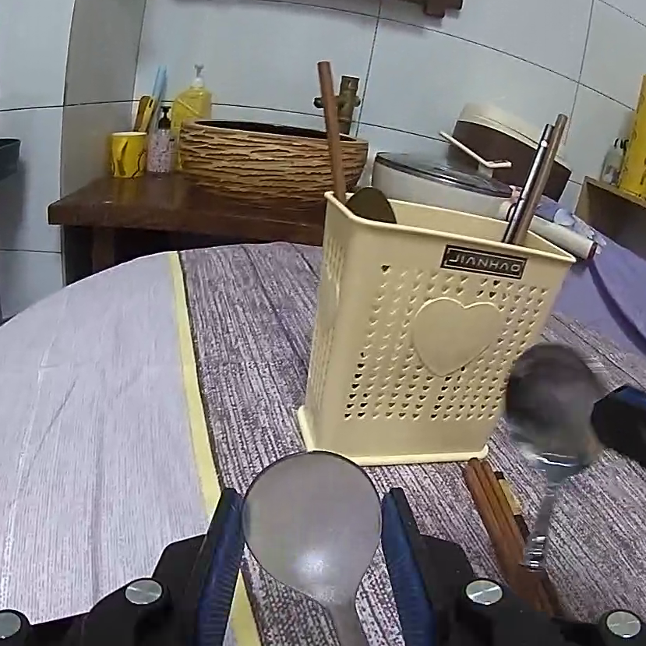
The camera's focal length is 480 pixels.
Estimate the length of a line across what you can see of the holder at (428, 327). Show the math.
True size ≈ 16.7 cm
Edge pixels: (419, 462), (452, 210)
Size in the image = √((452 - 419)² + (462 - 210)²) = 254 px
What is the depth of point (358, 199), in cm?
24.5
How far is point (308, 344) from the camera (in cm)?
42.1
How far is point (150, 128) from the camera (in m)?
1.01
